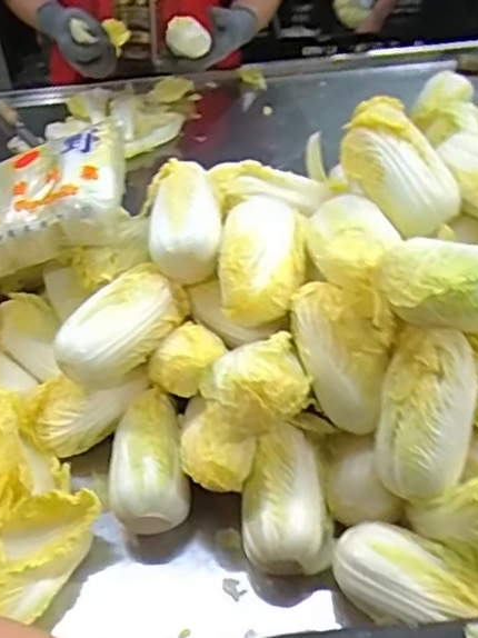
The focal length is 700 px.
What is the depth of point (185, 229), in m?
0.668
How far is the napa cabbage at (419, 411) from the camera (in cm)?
57.0
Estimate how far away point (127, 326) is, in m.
0.629
